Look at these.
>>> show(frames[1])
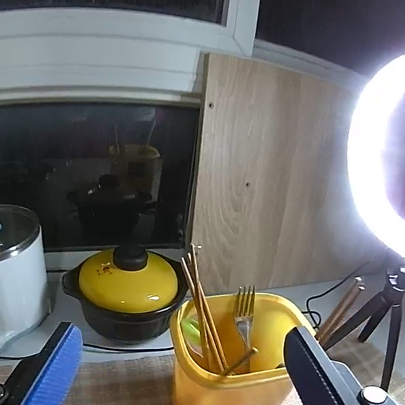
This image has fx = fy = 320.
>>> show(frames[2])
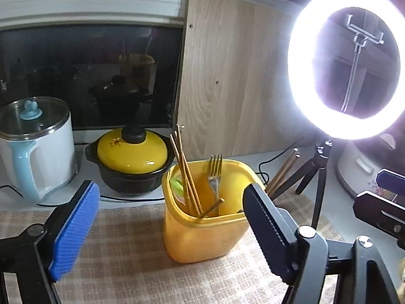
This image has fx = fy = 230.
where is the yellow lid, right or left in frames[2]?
Left.
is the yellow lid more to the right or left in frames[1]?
Left.
